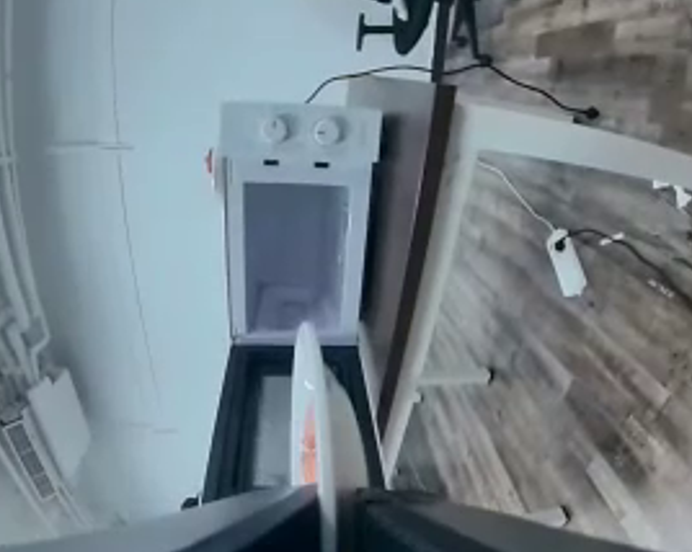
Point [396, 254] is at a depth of 53.2 cm.
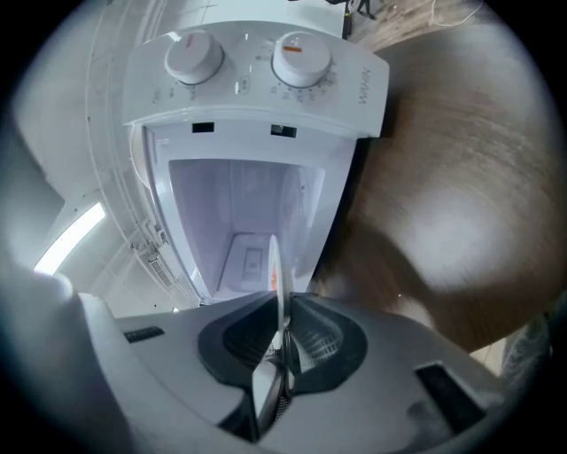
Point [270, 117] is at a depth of 9.8 cm.
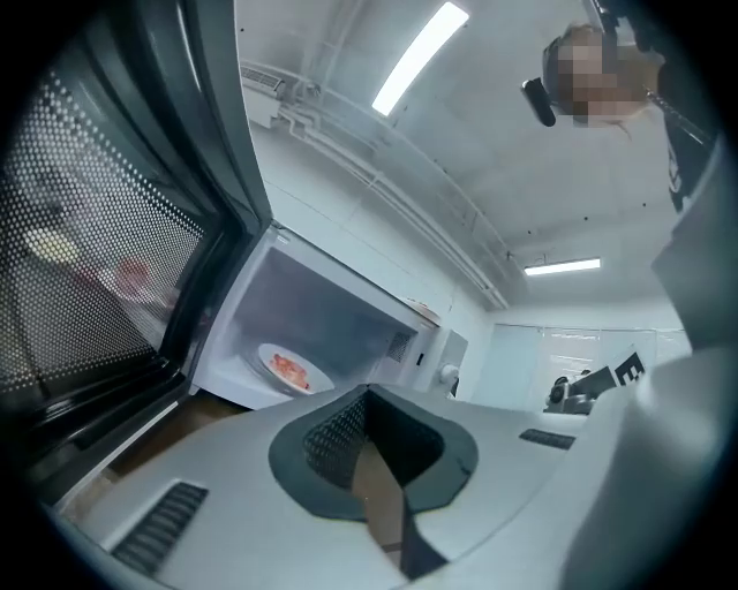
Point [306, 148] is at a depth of 213.7 cm.
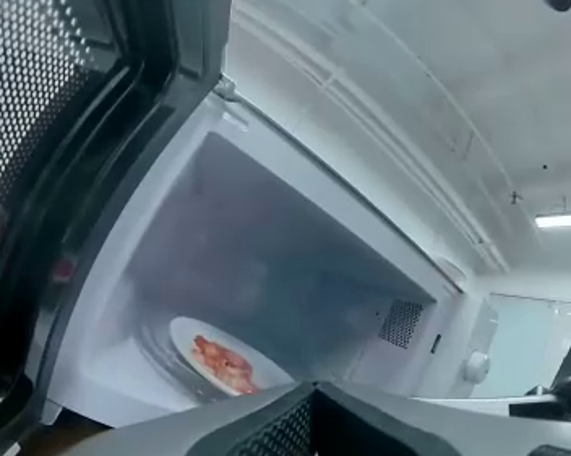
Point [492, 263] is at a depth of 300.6 cm.
